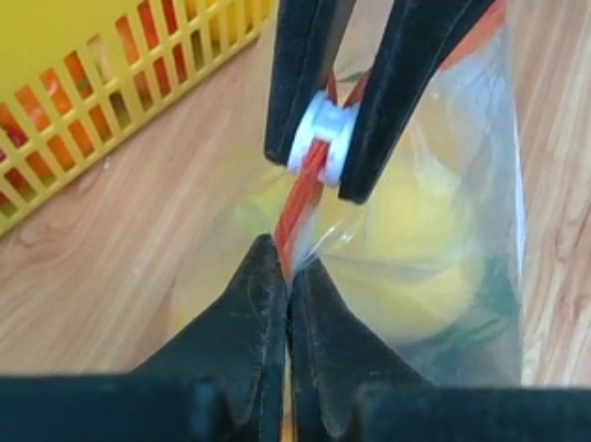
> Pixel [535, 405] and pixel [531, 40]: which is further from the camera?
pixel [531, 40]
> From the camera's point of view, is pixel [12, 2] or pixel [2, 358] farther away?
pixel [2, 358]
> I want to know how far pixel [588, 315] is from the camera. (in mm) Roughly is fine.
395 millimeters
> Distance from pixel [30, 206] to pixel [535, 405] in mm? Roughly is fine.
438 millimeters
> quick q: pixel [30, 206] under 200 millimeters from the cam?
no
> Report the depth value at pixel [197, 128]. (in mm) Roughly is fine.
474 millimeters
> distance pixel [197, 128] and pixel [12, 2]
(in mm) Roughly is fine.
173 millimeters
